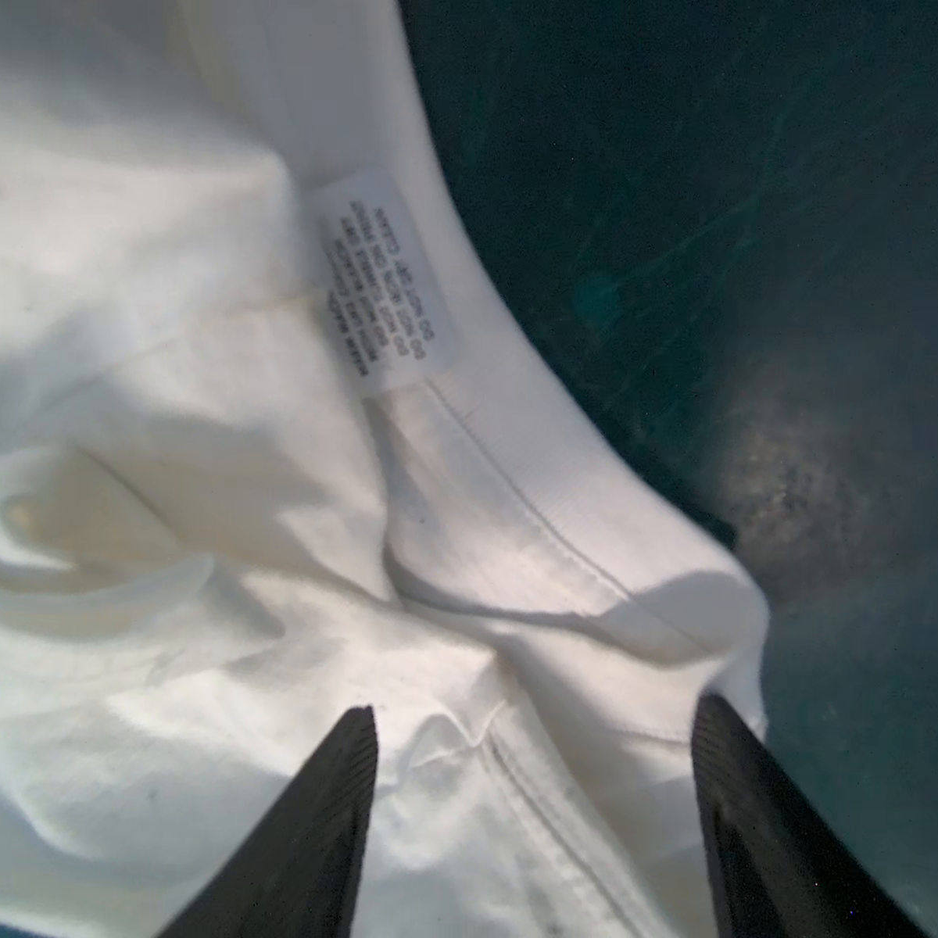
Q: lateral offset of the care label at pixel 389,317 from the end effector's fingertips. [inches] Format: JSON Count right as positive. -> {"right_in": -0.7}
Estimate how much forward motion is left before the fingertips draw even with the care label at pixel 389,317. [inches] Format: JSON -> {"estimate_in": 0.8}
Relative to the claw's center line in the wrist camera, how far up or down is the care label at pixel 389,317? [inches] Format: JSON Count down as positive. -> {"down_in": -2.6}
